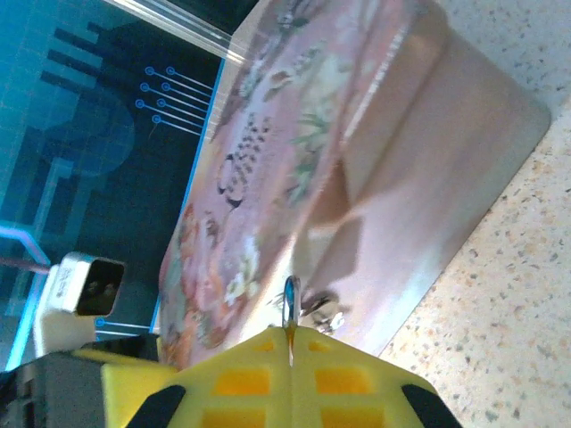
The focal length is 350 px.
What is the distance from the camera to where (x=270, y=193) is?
15.2cm

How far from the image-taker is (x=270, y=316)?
14.1 cm

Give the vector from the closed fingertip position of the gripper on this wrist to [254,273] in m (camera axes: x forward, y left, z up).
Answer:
(0.055, 0.015, 0.011)

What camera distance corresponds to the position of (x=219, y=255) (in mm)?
192

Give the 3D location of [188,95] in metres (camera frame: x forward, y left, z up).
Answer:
(0.770, 0.217, 0.270)

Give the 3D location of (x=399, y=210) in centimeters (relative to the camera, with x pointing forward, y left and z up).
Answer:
(13.6, -4.4, 0.3)

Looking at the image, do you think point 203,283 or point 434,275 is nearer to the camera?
point 434,275

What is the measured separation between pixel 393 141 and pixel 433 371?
0.109 m

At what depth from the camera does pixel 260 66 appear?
0.203 m

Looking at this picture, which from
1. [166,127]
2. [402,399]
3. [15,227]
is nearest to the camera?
[402,399]

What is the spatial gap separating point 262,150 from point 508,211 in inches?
4.46

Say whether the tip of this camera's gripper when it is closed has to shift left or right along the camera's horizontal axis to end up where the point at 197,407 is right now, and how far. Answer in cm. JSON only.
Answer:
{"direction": "left", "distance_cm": 1.6}

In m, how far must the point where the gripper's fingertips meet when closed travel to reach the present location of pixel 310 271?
0.043

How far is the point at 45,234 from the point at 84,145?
0.184 metres

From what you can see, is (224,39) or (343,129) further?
(224,39)

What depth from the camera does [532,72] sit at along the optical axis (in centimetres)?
15.5

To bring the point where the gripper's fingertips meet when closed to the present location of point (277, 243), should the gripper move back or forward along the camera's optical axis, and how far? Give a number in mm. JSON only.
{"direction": "forward", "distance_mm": 44}

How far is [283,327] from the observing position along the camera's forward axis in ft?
0.295

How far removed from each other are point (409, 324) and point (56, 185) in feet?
2.299

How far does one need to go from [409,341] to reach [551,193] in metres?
0.092

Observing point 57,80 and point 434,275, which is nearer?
point 434,275

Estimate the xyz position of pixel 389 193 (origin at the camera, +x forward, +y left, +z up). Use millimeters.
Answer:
(129, -38, 9)

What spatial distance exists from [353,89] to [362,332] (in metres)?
0.113

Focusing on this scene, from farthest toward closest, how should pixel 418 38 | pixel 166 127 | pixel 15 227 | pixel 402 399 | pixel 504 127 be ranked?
pixel 166 127
pixel 15 227
pixel 504 127
pixel 418 38
pixel 402 399

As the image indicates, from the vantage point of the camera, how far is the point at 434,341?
162mm

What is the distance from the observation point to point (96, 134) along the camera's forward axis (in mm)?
685

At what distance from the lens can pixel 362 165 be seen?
0.119 m
